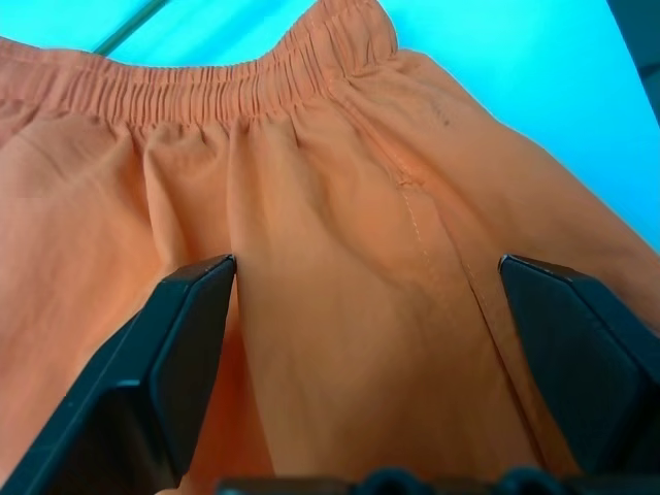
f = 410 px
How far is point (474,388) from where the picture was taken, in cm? 8.8 centimetres
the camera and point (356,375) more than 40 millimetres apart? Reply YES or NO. YES
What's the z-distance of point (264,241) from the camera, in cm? 10.6 centimetres
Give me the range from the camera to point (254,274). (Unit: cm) 10.2 centimetres
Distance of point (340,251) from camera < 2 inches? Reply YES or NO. NO
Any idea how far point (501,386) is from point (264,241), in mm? 65 millimetres
